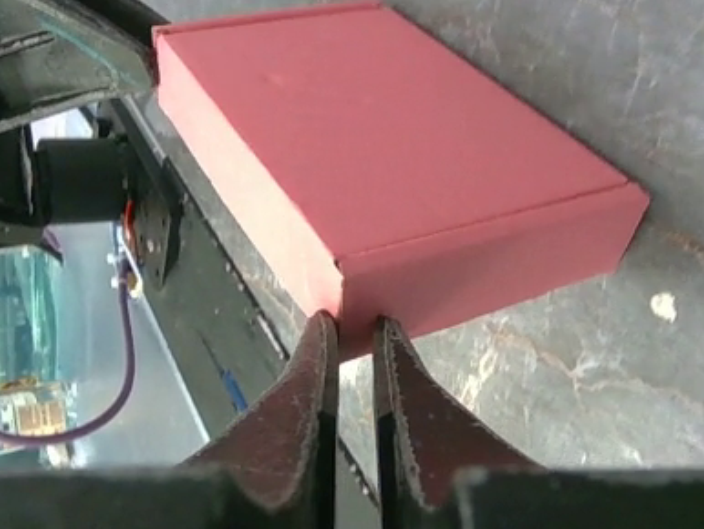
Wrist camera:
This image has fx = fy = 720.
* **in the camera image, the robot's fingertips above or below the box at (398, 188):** Below.
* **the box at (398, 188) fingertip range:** 33 millimeters.
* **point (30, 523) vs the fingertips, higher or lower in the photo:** Lower.
